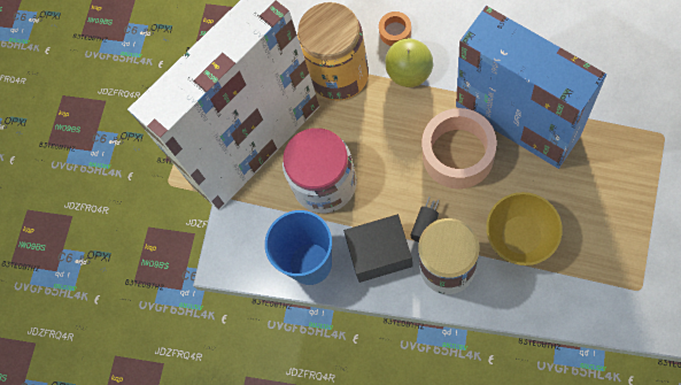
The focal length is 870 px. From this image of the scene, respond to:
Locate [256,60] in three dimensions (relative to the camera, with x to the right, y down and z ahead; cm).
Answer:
(-9.7, -15.3, 100.2)

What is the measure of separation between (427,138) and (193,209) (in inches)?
39.35

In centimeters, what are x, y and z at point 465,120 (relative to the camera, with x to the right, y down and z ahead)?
(17.1, -9.9, 117.3)

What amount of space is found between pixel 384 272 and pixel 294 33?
33.4 centimetres

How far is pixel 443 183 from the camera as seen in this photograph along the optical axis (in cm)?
117.6

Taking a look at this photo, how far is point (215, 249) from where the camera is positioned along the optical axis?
119.2cm

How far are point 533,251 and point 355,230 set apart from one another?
0.782 feet

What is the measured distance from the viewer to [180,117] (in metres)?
0.956

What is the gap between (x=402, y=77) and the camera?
1193 mm

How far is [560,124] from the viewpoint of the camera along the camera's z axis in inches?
41.43

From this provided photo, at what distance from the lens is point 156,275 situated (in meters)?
2.000

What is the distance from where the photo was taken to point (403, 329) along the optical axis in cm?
190.3

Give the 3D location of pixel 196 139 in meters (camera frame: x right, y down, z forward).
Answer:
(-0.167, -0.062, 1.019)

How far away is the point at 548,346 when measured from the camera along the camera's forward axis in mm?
1858

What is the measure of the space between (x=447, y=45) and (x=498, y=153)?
0.600ft

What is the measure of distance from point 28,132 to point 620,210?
152.0cm

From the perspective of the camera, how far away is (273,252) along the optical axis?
1.098m

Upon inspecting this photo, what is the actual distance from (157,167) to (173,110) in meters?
1.152
